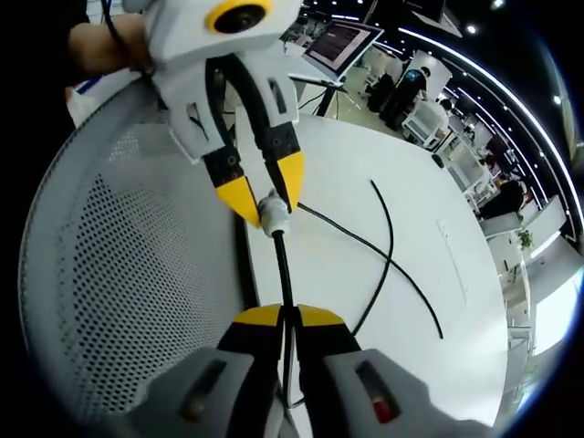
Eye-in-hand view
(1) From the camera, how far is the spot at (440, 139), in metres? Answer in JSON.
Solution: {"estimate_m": 2.000}
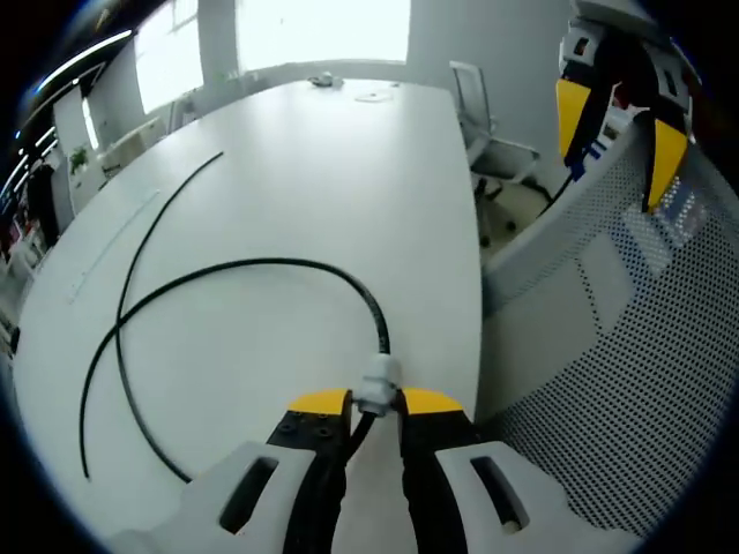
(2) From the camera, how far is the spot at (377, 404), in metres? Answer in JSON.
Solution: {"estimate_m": 0.109}
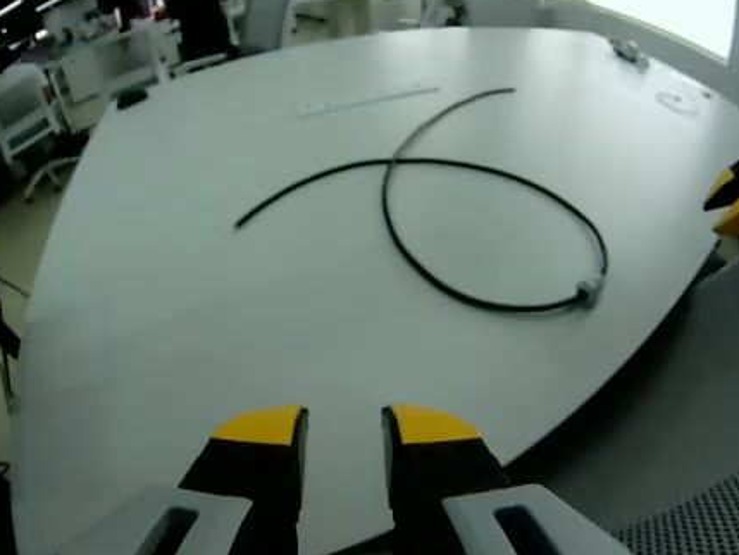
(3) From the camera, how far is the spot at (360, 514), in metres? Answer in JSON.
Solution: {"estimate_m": 0.192}
